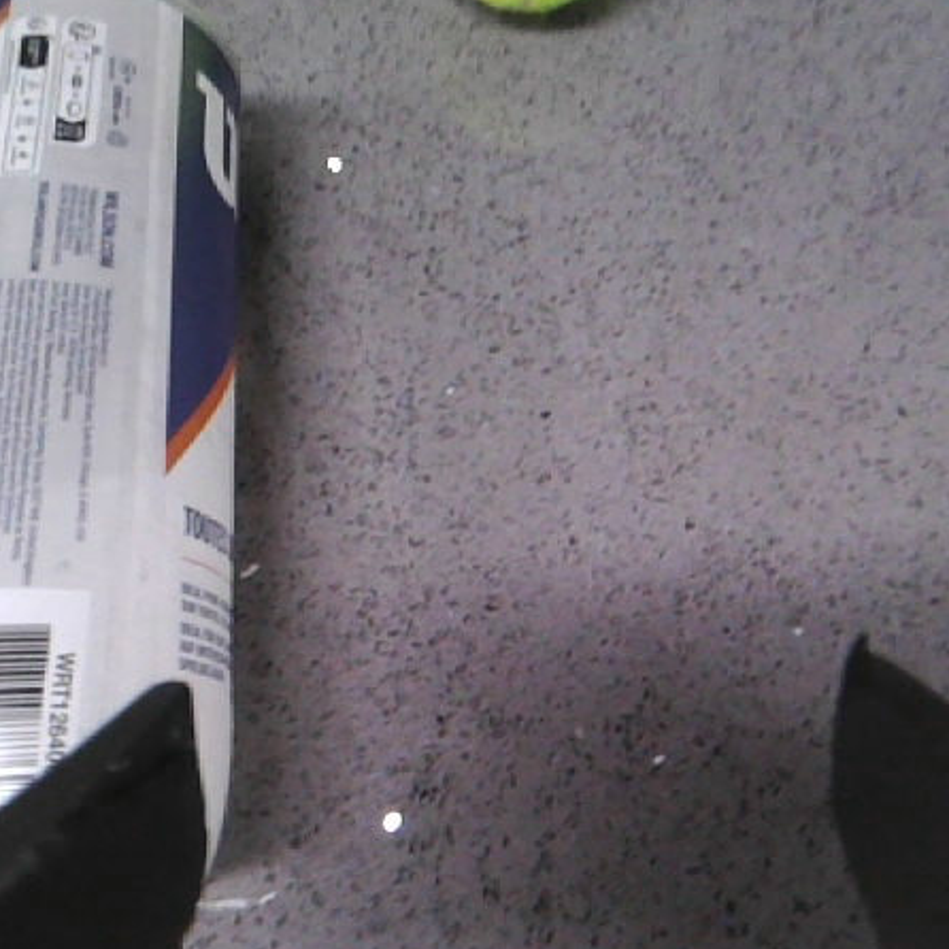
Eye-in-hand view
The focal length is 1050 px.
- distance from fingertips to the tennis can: 11.6 centimetres
